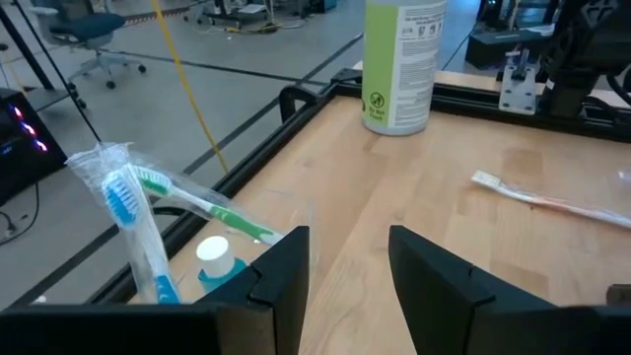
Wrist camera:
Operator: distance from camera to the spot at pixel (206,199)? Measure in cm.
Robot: 24.9 centimetres
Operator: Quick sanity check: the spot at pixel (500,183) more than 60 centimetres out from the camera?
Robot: no
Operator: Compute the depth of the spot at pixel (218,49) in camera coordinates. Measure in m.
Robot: 3.500 metres
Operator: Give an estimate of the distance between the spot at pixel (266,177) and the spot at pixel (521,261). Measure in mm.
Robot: 306 millimetres
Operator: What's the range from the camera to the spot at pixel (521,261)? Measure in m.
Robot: 0.308 metres
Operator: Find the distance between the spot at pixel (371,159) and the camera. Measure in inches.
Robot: 17.7 inches
